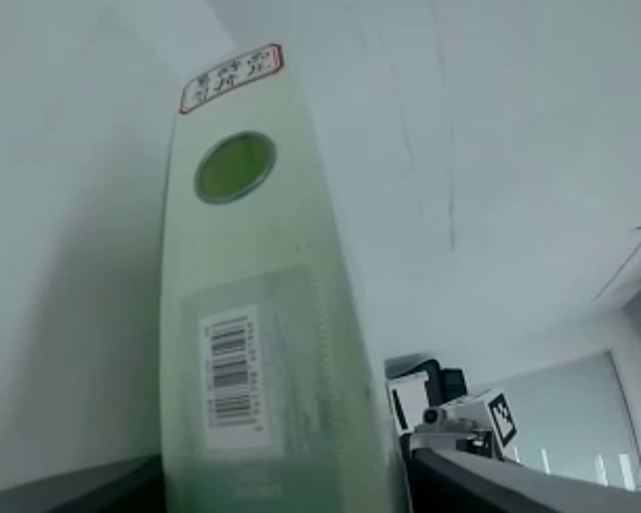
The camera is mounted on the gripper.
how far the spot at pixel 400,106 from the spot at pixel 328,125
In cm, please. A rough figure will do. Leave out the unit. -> 15
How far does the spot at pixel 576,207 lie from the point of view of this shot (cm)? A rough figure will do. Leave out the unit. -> 95
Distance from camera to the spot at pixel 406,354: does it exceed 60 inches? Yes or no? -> yes
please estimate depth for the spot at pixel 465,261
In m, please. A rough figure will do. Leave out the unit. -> 1.16
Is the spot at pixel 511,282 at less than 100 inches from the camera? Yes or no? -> yes
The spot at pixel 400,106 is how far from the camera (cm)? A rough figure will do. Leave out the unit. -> 64
